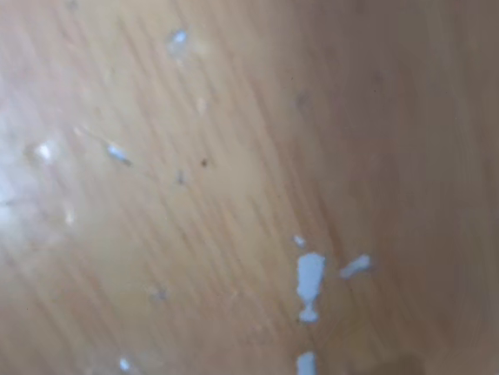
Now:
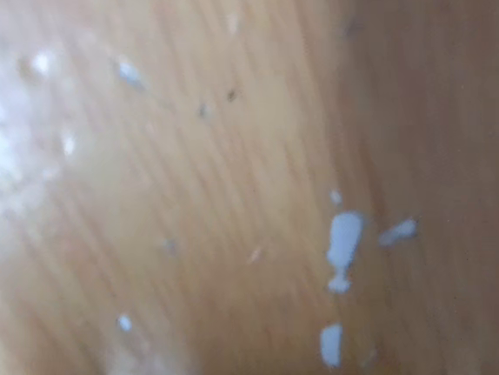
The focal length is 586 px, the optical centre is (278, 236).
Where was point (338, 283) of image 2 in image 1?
[308, 314]
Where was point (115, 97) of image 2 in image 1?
[106, 173]
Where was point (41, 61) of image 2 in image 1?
[44, 148]
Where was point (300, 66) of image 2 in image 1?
[260, 135]
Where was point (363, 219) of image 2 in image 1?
[325, 258]
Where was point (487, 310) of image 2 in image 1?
[440, 328]
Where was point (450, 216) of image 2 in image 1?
[399, 249]
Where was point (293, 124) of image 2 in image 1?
[258, 183]
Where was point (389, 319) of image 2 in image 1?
[355, 343]
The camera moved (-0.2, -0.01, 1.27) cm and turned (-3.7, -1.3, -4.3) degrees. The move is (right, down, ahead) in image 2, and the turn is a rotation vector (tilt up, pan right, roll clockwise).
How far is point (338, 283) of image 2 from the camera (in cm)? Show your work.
Same point in image 1: (308, 314)
Lens distortion: small, but non-square pixels can throw off triangulation
Depth: about 8.2 cm
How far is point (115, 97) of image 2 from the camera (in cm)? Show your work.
Same point in image 1: (106, 173)
Lens distortion: small, but non-square pixels can throw off triangulation
Depth: about 6.8 cm
